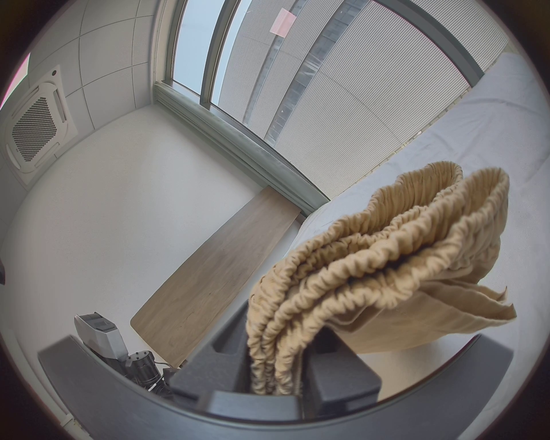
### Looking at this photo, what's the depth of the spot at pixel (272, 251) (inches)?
44.4 in, roughly.

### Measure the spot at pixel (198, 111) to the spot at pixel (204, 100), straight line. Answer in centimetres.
Looks like 23.5 cm.

